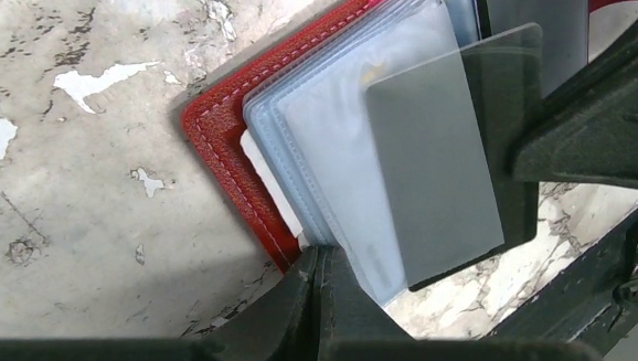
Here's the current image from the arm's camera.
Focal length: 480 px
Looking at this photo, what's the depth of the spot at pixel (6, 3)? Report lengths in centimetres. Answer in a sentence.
The camera sees the spot at pixel (6, 3) at a depth of 9.2 centimetres.
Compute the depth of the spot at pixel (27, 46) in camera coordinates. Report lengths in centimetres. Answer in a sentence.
From the lens, the spot at pixel (27, 46) is about 9.6 centimetres away.
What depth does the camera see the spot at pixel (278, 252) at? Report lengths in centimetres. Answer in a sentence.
Along the camera's viewing axis, the spot at pixel (278, 252) is 14.1 centimetres out.
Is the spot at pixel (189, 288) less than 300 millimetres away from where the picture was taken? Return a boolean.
true
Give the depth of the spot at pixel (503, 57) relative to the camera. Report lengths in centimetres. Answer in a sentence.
The spot at pixel (503, 57) lies at roughly 14.1 centimetres from the camera.
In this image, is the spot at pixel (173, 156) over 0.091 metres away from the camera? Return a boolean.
true
